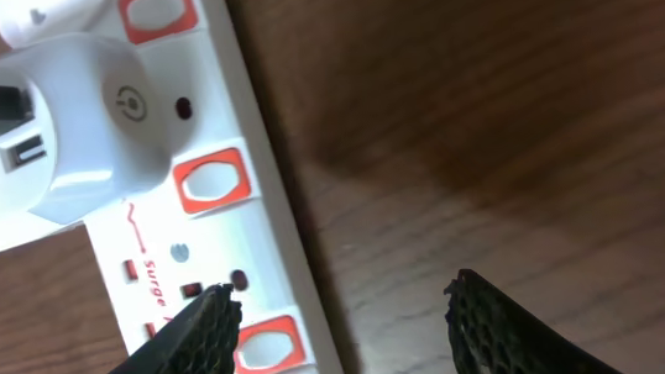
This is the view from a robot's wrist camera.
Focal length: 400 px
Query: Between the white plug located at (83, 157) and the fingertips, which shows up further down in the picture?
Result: The fingertips are further down in the picture.
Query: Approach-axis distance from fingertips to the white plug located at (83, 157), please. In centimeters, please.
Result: 1.4 centimeters ahead.
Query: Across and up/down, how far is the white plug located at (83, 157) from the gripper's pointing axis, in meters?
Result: Move the gripper 0.058 meters left and 0.034 meters up.
